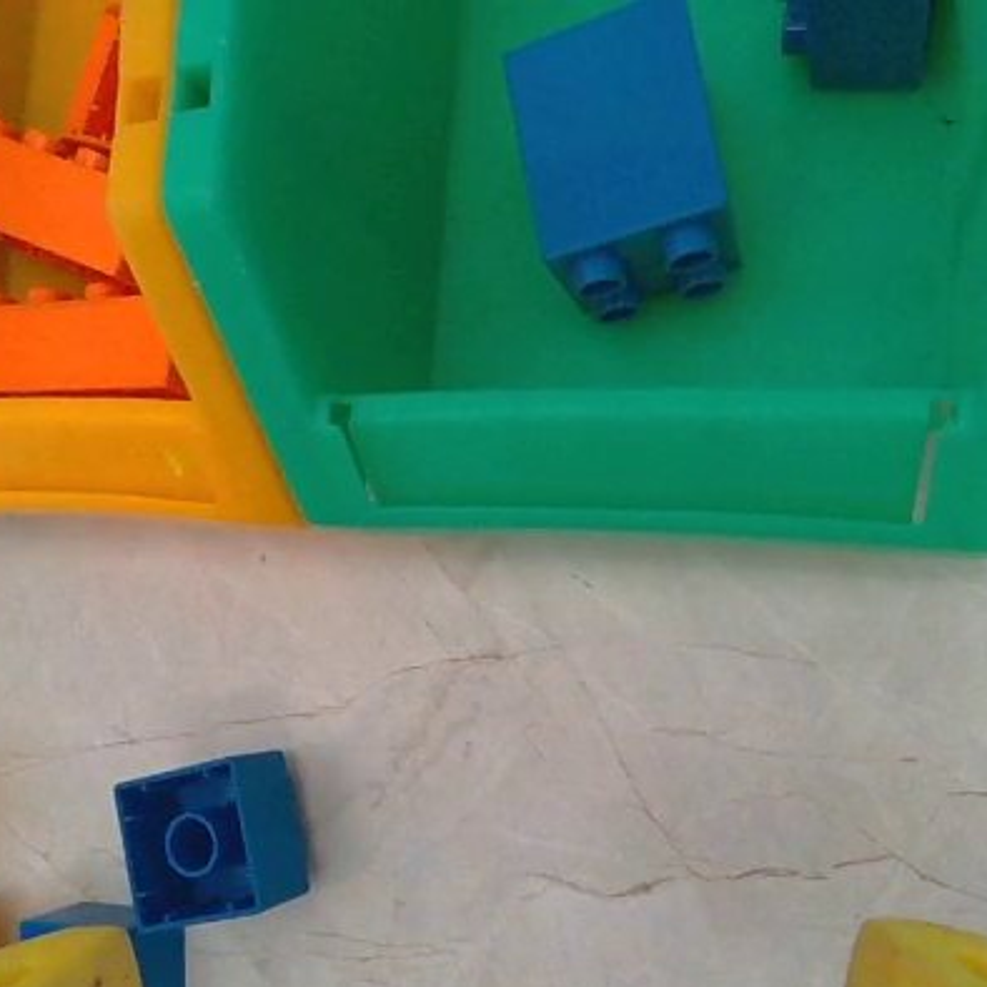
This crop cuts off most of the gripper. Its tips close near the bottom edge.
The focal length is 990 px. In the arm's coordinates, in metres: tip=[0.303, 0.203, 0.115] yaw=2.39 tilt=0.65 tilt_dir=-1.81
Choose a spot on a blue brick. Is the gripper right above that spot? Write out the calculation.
Blue brick: pixel (206, 840)
Going straight down, the gripper lands at: (676, 836)
Error right in the picture ≈ -0.096 m
Error up in the picture ≈ -0.002 m
Picture right, in the arm's axes = (cos(yaw), sin(yaw)) = (cos(2.39), sin(2.39)) = (-0.731, 0.683)
Picture up, in the arm's axes = (-sin(yaw), cos(yaw)) = (-0.683, -0.731)
Move = error right × picture right + error up × picture up = -0.096 × (-0.731, 0.683) + (-0.002) × (-0.683, -0.731) = (0.072, -0.064) m
New position = tip + move = (0.303, 0.203) + (0.072, -0.064) = (0.375, 0.139) m
Distance to move = √(0.072² + (-0.064)²) = 0.096 m
Lined up (within 0.02 m)? 0.096 ≥ 0.02, so no
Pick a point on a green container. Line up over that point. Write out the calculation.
Green container: pixel (662, 452)
Going straight down, the gripper lands at: (676, 836)
Error right in the picture ≈ 0.007 m
Error up in the picture ≈ 0.064 m
Picture right, in the arm's axes = (cos(yaw), sin(yaw)) = (cos(2.39), sin(2.39)) = (-0.731, 0.683)
Picture up, in the arm's axes = (-sin(yaw), cos(yaw)) = (-0.683, -0.731)
Move = error right × picture right + error up × picture up = 0.007 × (-0.731, 0.683) + 0.064 × (-0.683, -0.731) = (-0.049, -0.042) m
New position = tip + move = (0.303, 0.203) + (-0.049, -0.042) = (0.254, 0.161) m
Distance to move = √((-0.049)² + (-0.042)²) = 0.065 m
Lined up already (within 0.02 m)? 0.065 ≥ 0.02, so no
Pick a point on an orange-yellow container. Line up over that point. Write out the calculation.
Orange-yellow container: pixel (36, 452)
Going straight down, the gripper lands at: (676, 836)
Error right in the picture ≈ -0.116 m
Error up in the picture ≈ 0.076 m
Picture right, in the arm's axes = (cos(yaw), sin(yaw)) = (cos(2.39), sin(2.39)) = (-0.731, 0.683)
Picture up, in the arm's axes = (-sin(yaw), cos(yaw)) = (-0.683, -0.731)
Move = error right × picture right + error up × picture up = -0.116 × (-0.731, 0.683) + 0.076 × (-0.683, -0.731) = (0.033, -0.135) m
New position = tip + move = (0.303, 0.203) + (0.033, -0.135) = (0.336, 0.068) m
Distance to move = √(0.033² + (-0.135)²) = 0.139 m
Lined up already (within 0.02 m)? 0.139 ≥ 0.02, so no
